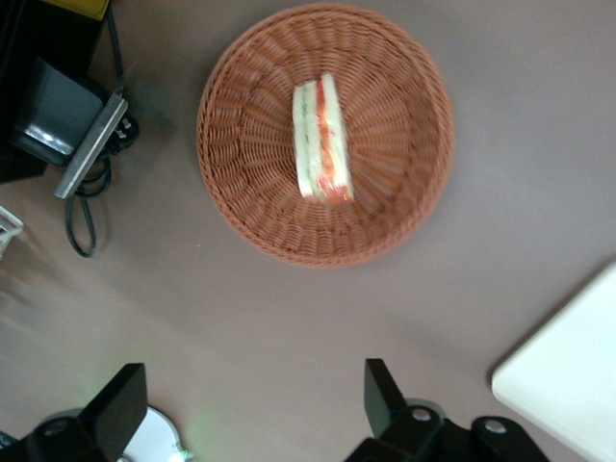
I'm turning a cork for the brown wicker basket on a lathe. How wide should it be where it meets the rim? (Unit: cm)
28.0

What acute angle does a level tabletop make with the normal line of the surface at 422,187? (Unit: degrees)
43

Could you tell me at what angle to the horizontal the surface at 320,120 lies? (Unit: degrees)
43

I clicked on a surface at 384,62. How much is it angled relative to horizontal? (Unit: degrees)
41

